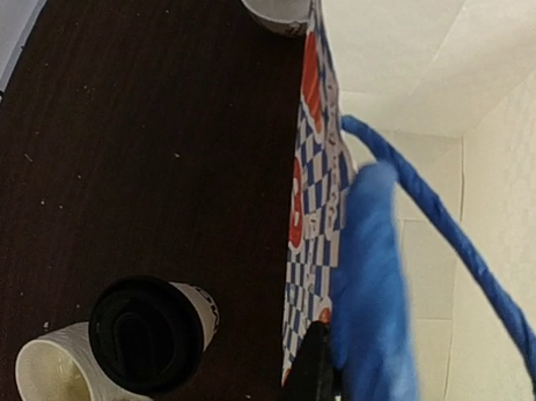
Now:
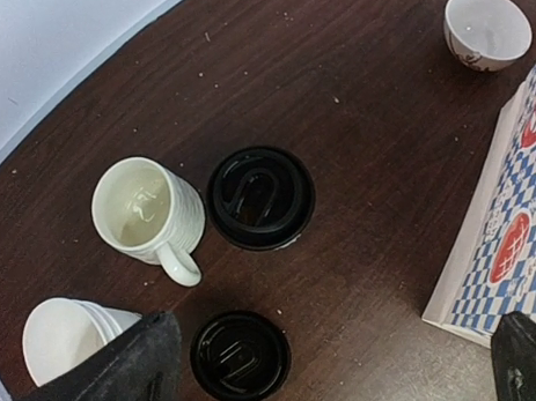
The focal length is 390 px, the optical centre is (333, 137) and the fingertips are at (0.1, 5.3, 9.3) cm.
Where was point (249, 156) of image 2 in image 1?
[106, 308]
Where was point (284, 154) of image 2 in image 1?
[135, 286]
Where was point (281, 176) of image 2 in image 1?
[145, 313]
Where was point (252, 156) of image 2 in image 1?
[109, 307]
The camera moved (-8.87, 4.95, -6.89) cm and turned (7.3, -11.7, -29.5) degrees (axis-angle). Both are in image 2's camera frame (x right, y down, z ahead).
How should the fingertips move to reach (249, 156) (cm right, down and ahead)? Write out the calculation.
Match in image 1: (106, 308)
Lens distortion: too large to triangulate
Depth ≈ 30.9 cm
Right of the camera = (x - centre x) · depth / focal length = (249 - 333) · 30.9 / 390 = -6.7 cm
Down from the camera = (y - centre y) · depth / focal length = (156 - 137) · 30.9 / 390 = 1.5 cm
Offset = (right, down, depth) - fingertips = (-6.7, 1.5, 30.9) - (0.1, 5.3, 9.3) = (-6.8, -3.8, 21.6) cm
Is that point where the fingertips would close? no
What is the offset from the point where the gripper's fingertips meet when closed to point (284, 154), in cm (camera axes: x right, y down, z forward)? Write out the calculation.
Match in image 1: (135, 286)
Lens distortion: too large to triangulate
Depth ≈ 31.6 cm
Right of the camera = (x - centre x) · depth / focal length = (284 - 333) · 31.6 / 390 = -4.0 cm
Down from the camera = (y - centre y) · depth / focal length = (154 - 137) · 31.6 / 390 = 1.4 cm
Offset = (right, down, depth) - fingertips = (-4.0, 1.4, 31.6) - (0.1, 5.3, 9.3) = (-4.1, -3.9, 22.3) cm
Is that point where the fingertips would close? no
